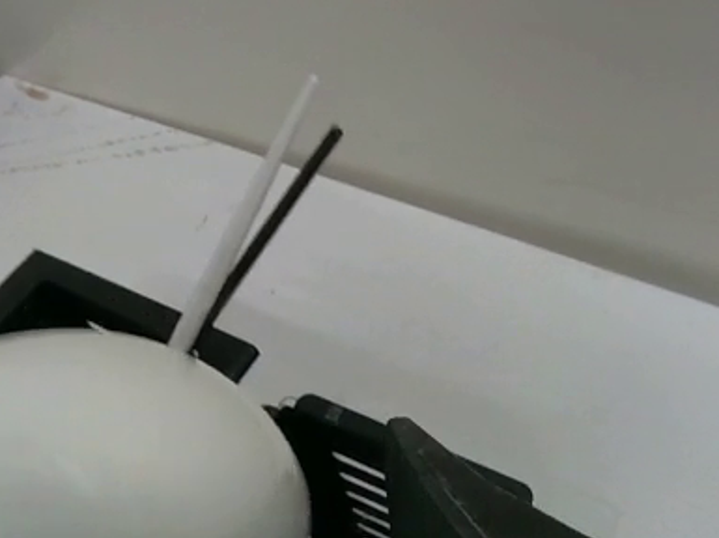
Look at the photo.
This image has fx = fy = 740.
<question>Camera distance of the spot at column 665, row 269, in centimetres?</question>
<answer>Looks like 38.0 cm.</answer>
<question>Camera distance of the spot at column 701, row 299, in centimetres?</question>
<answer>Looks like 38.0 cm.</answer>
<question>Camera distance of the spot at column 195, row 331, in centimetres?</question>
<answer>Looks like 20.6 cm.</answer>
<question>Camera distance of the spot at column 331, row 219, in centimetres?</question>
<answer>Looks like 44.2 cm.</answer>
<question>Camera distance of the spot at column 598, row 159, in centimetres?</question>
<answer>Looks like 35.6 cm.</answer>
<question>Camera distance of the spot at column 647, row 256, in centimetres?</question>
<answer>Looks like 38.1 cm.</answer>
